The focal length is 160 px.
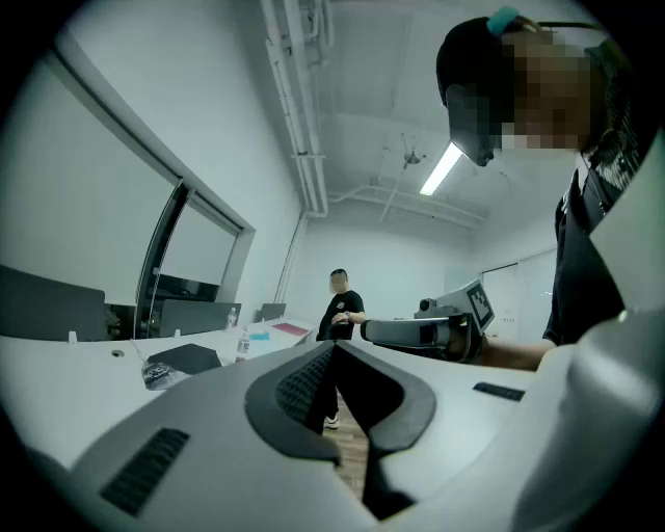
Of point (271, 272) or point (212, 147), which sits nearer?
point (212, 147)

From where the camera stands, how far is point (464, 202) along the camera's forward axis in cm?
236.9

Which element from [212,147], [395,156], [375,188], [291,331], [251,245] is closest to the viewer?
[212,147]

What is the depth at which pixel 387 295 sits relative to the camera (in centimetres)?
257.0

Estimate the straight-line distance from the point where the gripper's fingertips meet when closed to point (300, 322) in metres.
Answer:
2.50

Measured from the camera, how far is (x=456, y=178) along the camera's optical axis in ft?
6.43

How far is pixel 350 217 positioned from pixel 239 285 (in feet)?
7.34

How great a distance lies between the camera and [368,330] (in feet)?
0.58

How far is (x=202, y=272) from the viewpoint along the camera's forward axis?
1.10 metres

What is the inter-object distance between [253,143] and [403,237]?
105.89 inches

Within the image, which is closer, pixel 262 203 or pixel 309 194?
pixel 262 203

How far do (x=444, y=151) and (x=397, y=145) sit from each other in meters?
0.90

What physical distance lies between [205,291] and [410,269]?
297.7cm

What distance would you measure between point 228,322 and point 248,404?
4.865 ft

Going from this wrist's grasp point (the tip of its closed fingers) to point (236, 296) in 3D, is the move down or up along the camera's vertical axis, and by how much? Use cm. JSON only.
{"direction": "down", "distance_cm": 23.4}

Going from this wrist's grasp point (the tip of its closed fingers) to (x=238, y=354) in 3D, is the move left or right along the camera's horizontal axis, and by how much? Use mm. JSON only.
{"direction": "left", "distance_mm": 509}

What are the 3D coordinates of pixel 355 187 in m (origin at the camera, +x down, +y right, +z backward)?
(-1.452, 0.442, -2.716)

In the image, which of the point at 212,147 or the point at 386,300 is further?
the point at 386,300

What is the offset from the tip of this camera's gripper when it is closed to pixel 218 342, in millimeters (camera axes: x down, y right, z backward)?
(473, -788, -783)

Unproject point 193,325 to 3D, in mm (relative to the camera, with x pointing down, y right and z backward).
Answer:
(402, -930, -827)

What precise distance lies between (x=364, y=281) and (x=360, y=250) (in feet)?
1.75

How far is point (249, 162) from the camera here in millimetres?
1121

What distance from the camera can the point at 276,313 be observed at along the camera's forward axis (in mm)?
2157

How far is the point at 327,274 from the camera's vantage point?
104.68 inches

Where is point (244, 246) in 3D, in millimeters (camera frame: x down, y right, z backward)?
(-192, -855, -1432)

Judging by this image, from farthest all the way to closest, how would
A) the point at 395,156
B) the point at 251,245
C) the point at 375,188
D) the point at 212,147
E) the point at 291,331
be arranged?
the point at 375,188
the point at 395,156
the point at 291,331
the point at 251,245
the point at 212,147

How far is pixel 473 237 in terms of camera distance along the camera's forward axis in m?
2.72
